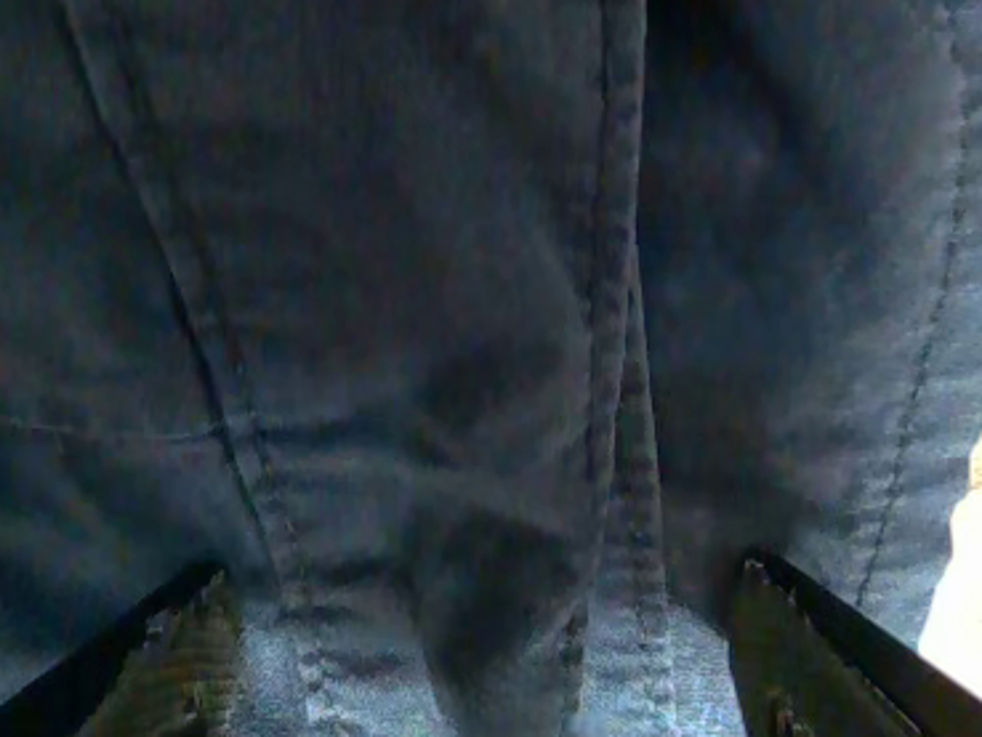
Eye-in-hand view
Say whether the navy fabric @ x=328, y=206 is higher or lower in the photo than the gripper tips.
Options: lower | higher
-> higher
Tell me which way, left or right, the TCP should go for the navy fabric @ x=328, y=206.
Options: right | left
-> left
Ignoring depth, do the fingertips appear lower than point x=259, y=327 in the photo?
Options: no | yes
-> yes
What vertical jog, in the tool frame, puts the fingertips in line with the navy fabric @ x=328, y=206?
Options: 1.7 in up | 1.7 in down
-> 1.7 in up
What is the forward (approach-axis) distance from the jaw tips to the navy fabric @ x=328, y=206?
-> 0.3 in
